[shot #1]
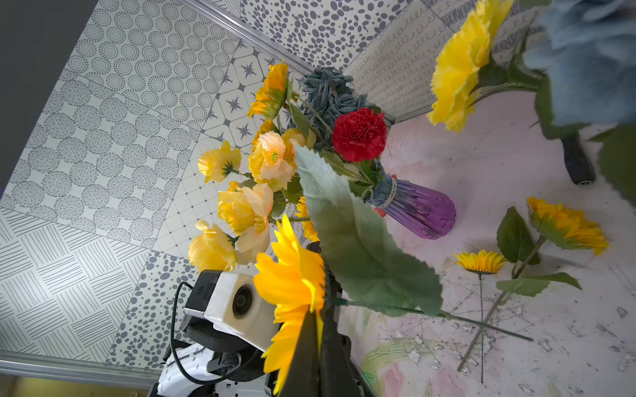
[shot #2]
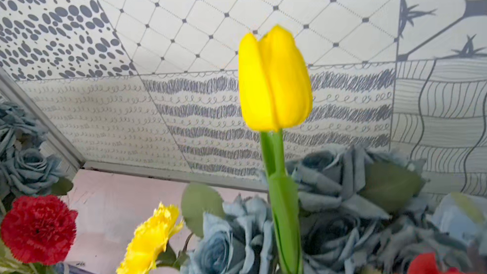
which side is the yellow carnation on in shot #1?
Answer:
Right
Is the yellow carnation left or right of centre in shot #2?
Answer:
Left
